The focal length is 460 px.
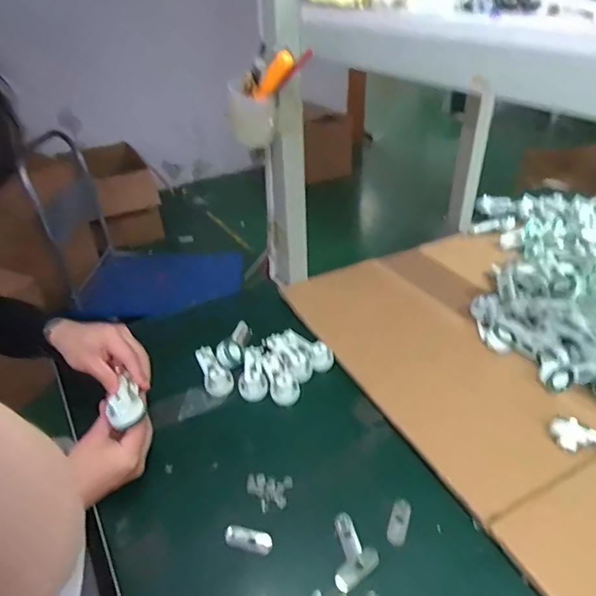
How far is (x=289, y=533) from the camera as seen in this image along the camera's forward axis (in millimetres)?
497

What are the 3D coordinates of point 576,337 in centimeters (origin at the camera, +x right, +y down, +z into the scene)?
(38.8, 5.6, 64.7)

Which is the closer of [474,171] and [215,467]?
[215,467]

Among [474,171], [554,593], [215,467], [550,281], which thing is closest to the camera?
[554,593]

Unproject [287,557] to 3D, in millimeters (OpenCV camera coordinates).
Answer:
(-10, 266, 477)

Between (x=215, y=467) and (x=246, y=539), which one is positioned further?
(x=215, y=467)

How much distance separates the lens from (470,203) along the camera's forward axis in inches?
40.40

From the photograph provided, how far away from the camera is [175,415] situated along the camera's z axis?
0.620 m

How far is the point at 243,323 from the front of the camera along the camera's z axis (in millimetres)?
765

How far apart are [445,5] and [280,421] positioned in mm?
527

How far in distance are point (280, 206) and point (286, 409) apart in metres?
0.340

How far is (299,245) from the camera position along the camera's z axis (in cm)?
83.9

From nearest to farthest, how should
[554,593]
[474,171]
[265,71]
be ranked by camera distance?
1. [554,593]
2. [265,71]
3. [474,171]

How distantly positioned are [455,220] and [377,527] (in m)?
0.757

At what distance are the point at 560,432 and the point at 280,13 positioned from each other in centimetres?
64.1

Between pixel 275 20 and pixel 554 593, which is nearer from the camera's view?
pixel 554 593

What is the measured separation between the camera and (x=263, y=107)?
68.0 centimetres

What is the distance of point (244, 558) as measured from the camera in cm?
47.8

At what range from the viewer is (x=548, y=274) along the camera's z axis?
2.497 feet

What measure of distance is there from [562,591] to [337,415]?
29.8 cm

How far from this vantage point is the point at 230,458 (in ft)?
1.891

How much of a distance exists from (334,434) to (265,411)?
0.338 feet

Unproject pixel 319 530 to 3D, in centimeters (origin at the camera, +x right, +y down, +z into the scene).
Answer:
(2.3, 24.8, 49.5)
